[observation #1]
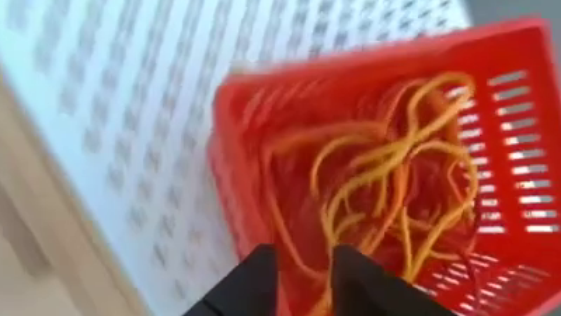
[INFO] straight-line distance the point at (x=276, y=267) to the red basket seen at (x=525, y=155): 15.8 centimeters
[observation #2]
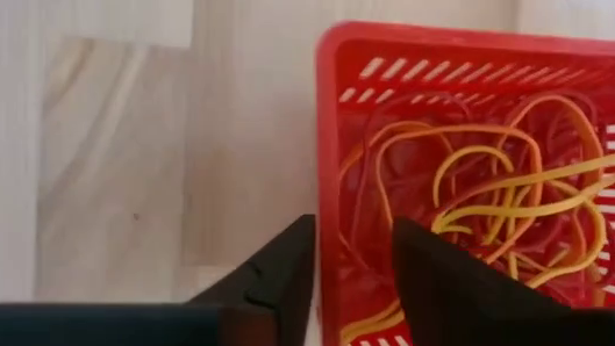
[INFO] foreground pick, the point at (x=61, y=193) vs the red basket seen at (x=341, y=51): The red basket seen at (x=341, y=51)
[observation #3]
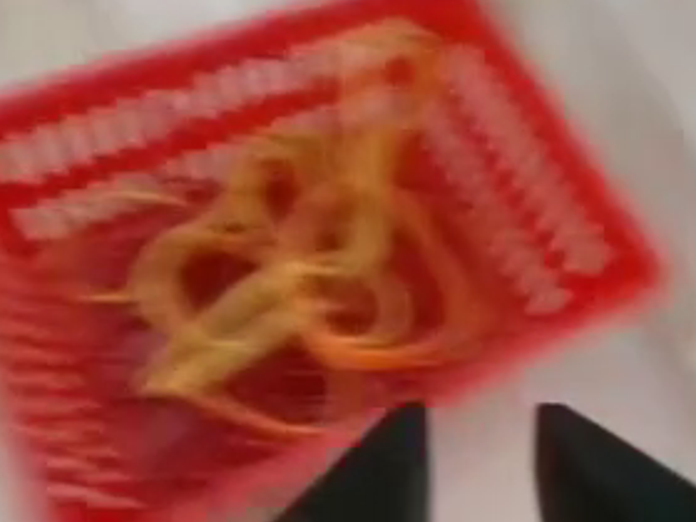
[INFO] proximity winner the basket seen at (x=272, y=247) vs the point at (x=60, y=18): The basket seen at (x=272, y=247)
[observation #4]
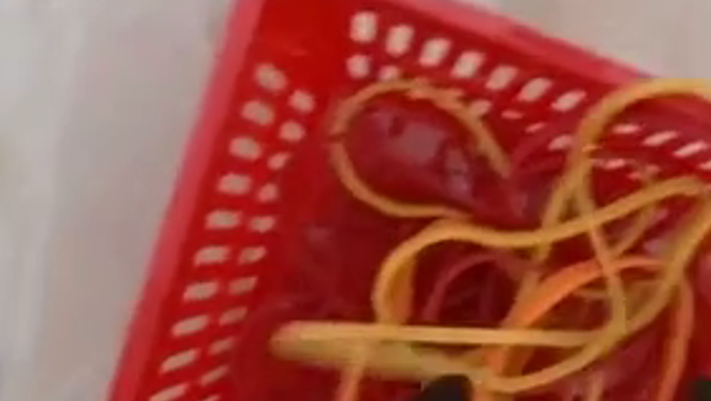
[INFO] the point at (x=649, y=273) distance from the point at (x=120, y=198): 12.4 centimeters
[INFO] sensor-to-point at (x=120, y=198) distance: 20.0 centimeters
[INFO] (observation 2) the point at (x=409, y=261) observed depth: 9.0 centimeters
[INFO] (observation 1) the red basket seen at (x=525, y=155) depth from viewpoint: 20.4 centimeters
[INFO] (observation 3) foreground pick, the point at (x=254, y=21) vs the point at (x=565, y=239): The point at (x=565, y=239)
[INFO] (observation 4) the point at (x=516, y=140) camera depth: 18.3 centimeters
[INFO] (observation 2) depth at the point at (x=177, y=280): 13.9 centimeters
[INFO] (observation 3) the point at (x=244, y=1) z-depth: 29.7 centimeters
